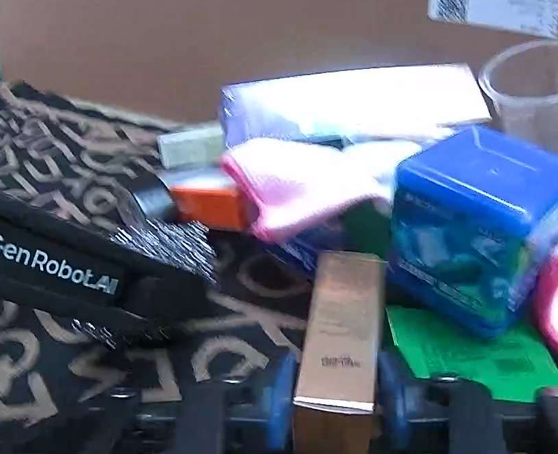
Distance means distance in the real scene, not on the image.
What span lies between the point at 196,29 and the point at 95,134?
0.389 feet

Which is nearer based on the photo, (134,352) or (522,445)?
(522,445)

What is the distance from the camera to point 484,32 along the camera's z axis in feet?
0.878

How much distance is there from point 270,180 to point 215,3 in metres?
0.216

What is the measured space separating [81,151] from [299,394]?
29.9 centimetres

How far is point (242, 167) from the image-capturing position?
0.226 m

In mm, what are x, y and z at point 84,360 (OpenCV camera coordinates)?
(-80, 53, 192)

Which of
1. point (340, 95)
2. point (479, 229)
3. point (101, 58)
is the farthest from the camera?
point (101, 58)

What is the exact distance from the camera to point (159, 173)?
334 mm

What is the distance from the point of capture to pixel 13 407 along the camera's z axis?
0.546 feet

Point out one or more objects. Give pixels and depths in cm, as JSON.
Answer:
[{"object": "copper box", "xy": [340, 353], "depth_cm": 15.6}]

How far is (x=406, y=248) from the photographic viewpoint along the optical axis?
7.12 inches

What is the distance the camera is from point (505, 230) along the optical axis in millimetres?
146

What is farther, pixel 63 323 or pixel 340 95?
pixel 340 95

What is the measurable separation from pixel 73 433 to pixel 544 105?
0.233m

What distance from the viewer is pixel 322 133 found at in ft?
0.841

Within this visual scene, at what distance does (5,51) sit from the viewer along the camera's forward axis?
0.561 m

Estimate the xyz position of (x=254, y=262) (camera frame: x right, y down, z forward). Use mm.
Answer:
(-12, 18, 252)
